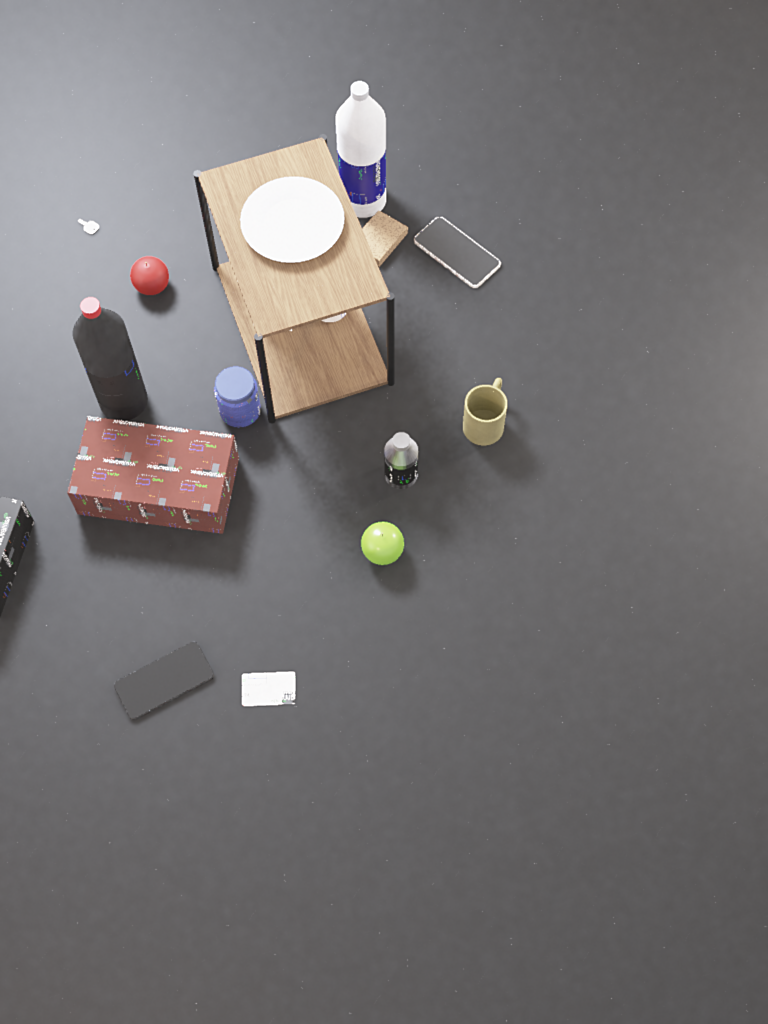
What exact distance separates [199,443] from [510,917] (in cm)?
93.0

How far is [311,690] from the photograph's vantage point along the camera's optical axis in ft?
7.71

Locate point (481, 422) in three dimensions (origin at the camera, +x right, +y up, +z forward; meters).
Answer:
(0.168, 0.154, 2.459)

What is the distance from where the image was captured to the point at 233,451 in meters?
2.46

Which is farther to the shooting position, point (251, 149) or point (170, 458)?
point (251, 149)

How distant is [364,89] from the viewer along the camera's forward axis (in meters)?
2.47

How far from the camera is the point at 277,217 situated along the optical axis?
2.39 meters

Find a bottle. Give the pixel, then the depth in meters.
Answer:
[362, 151], 2.562 meters

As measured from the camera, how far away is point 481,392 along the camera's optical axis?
2502mm

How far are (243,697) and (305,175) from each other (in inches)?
34.87

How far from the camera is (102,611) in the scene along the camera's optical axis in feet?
7.91

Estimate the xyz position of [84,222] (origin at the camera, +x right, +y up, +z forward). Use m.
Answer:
(-0.573, 0.554, 2.736)

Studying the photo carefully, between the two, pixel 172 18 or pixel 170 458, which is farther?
pixel 172 18

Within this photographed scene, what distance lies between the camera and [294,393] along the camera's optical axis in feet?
8.43

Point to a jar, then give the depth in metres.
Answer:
(237,397), 2.466 metres

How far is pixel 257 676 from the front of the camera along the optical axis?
235.9cm

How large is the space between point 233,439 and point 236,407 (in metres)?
0.07

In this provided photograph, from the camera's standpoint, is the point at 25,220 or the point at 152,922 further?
the point at 25,220

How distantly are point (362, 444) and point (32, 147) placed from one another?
0.93 meters
